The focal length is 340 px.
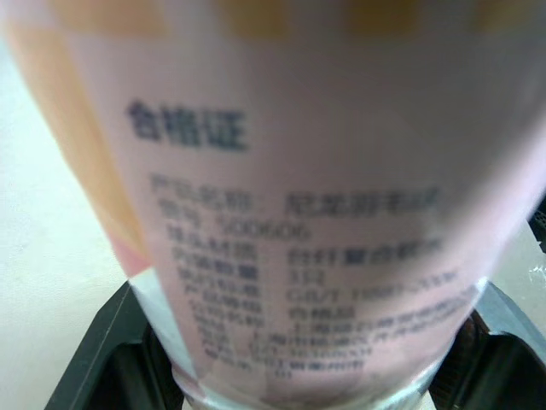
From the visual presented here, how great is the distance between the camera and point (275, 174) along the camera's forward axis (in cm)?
4.3

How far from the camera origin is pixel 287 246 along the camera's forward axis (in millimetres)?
48

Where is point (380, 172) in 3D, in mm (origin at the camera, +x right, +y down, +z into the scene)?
(14, -4, 43)

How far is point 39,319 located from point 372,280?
0.10 metres

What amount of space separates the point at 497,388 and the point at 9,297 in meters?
0.13

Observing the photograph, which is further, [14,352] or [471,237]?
[14,352]

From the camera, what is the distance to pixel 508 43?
3.8 cm

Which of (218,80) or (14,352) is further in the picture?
(14,352)

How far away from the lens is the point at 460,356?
64mm

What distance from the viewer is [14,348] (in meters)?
0.09

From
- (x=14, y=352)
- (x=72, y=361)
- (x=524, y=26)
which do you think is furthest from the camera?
(x=14, y=352)

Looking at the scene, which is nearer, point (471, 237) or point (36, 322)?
point (471, 237)

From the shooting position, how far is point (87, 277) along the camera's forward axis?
0.11 metres

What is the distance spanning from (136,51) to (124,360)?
2.06 inches

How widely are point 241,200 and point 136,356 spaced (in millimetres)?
39

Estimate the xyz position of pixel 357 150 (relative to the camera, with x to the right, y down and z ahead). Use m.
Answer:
(0.010, -0.007, 0.041)

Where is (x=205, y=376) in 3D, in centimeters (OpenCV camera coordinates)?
(-1.3, 3.1, 6.1)

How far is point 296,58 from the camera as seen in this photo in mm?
38

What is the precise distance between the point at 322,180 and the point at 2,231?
118mm

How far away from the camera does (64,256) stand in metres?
0.11

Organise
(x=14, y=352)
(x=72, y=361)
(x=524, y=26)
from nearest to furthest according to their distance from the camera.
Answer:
(x=524, y=26) < (x=72, y=361) < (x=14, y=352)

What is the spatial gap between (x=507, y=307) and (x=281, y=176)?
0.175 feet

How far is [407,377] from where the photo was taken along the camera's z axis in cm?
6.1
